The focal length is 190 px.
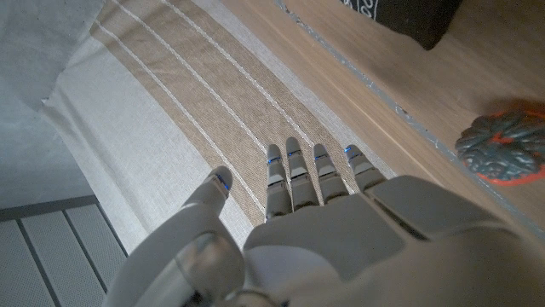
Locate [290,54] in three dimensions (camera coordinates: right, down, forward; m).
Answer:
(0.049, -0.210, 0.418)

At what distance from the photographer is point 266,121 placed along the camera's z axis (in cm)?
55.2

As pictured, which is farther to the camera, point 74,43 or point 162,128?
point 74,43

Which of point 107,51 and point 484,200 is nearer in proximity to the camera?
point 484,200

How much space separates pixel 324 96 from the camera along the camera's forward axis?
0.46 m

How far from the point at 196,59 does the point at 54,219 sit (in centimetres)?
135.4

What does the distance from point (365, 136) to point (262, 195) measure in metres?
0.30

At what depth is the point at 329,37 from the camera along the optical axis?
23.2cm

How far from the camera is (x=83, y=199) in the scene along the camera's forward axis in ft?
4.07

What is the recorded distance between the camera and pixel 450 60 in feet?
0.42

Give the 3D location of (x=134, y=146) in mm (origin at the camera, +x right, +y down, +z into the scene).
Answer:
(-488, -40, 693)

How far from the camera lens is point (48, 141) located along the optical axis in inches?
36.81

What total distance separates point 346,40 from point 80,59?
1081 millimetres

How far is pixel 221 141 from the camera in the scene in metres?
0.59

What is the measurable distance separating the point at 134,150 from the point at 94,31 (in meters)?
0.50

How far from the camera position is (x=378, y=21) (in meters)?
0.14

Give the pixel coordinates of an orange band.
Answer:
[502,146]
